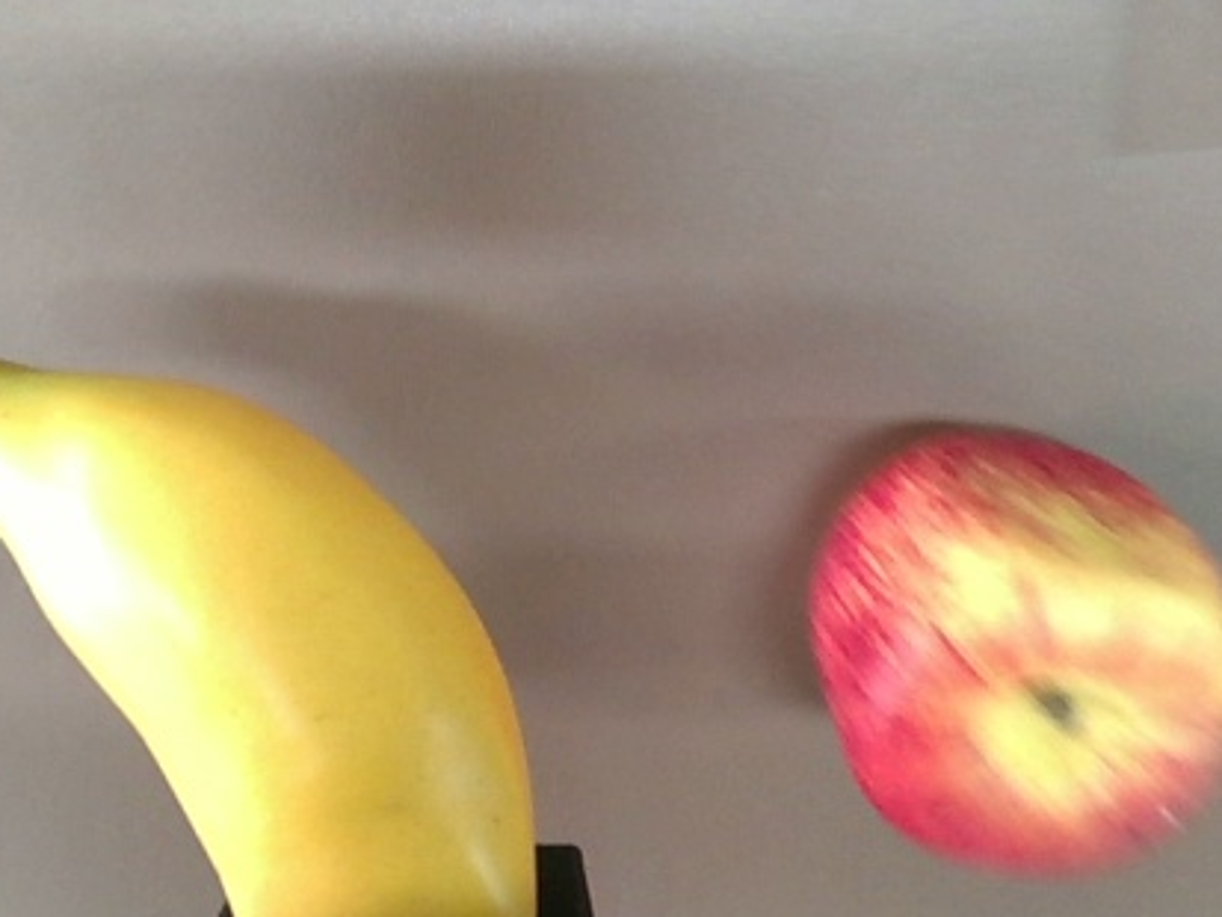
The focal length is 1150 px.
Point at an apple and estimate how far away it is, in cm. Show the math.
Pixel: (1042, 675)
Edges: (875, 803), (1168, 510)
Apparent size = sqrt((1168 - 875)^2 + (803 - 510)^2) = 414 px
Real size: about 7.1 cm
Distance = focal length * real size / apparent size = 1150 * 7.1 / 414 = 19.7 cm
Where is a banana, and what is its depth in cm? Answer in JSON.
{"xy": [291, 652], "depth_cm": 11.7}
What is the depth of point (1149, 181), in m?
0.21
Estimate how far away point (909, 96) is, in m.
0.21
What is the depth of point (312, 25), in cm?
20.8
